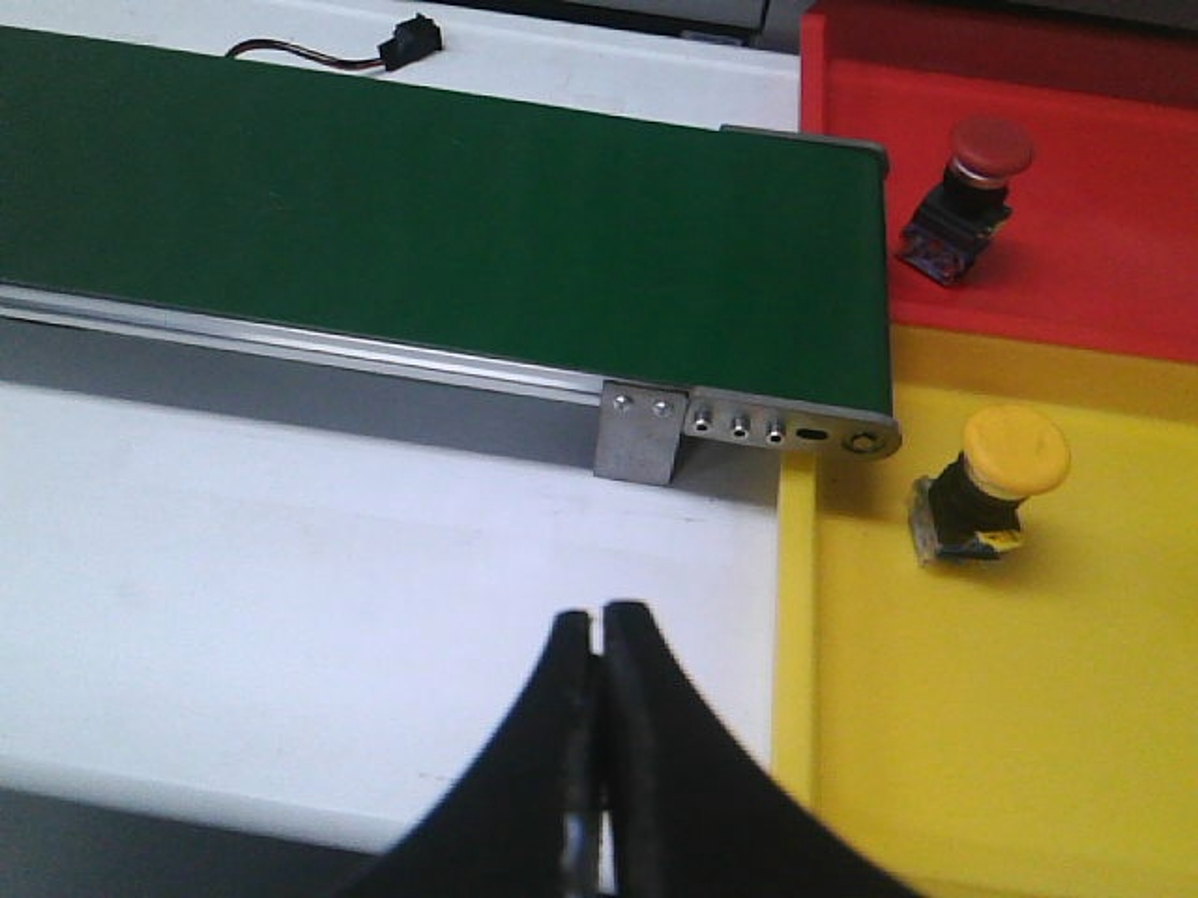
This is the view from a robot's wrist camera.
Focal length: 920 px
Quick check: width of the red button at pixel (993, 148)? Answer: roughly 4 centimetres
